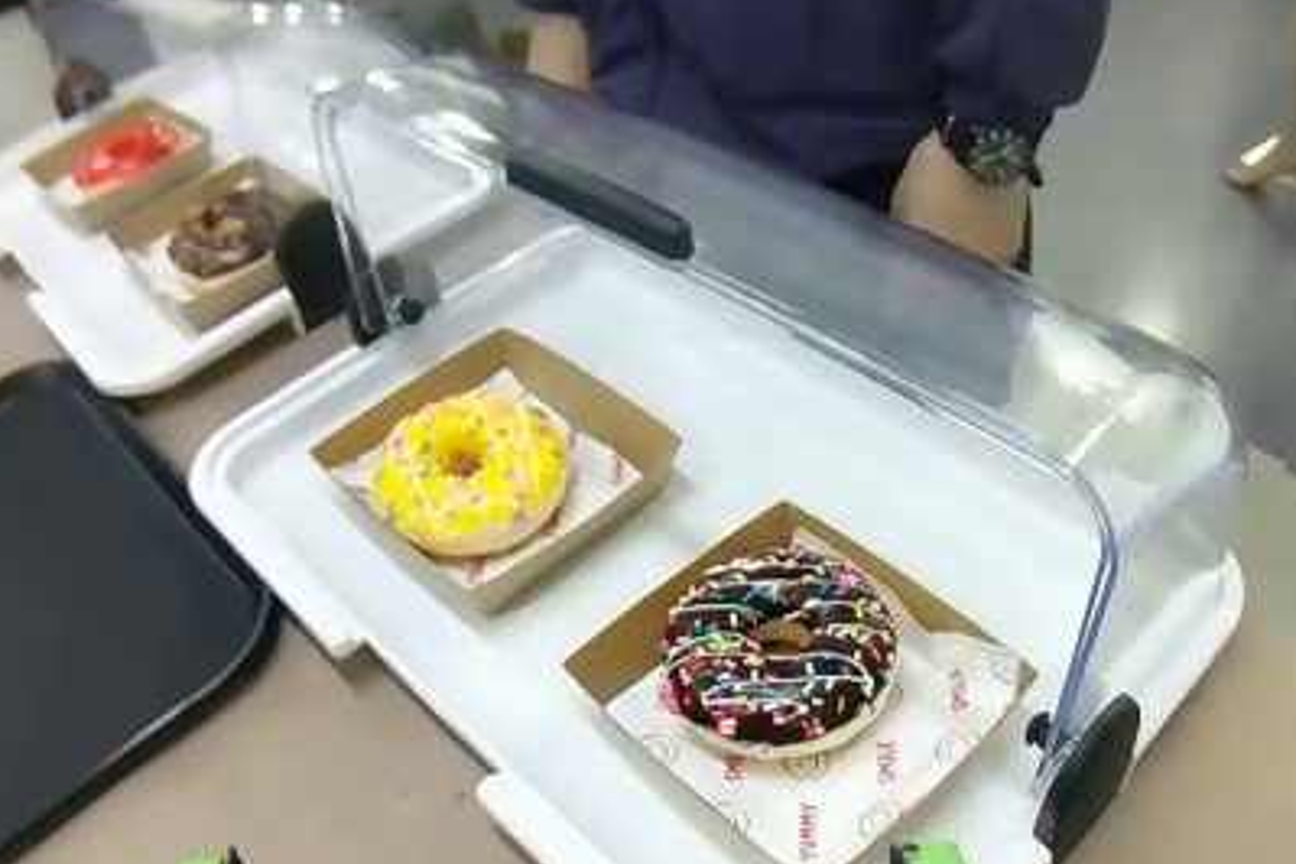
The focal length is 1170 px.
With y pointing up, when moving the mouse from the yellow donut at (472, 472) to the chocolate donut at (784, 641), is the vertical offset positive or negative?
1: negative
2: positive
1
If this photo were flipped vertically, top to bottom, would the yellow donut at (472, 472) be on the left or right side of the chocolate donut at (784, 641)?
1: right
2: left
2
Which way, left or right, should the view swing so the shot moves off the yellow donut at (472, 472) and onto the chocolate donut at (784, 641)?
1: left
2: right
2
